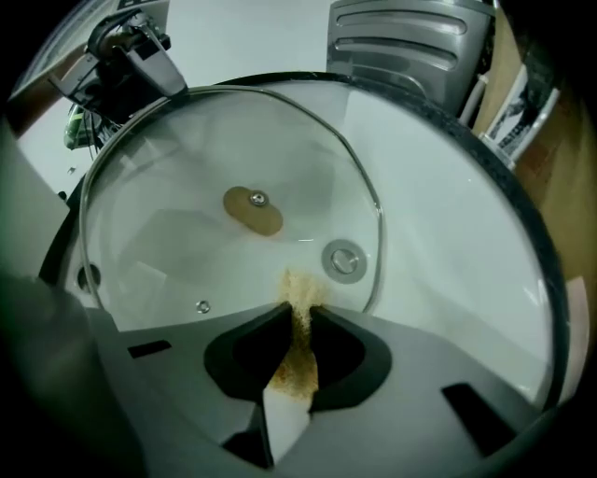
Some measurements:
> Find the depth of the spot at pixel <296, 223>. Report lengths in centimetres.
17.7 cm
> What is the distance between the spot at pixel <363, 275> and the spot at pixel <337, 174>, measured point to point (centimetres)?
15.3 cm
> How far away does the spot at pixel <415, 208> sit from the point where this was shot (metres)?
0.131 m
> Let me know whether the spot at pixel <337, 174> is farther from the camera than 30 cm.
No
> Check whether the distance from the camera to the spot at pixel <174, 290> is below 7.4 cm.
No
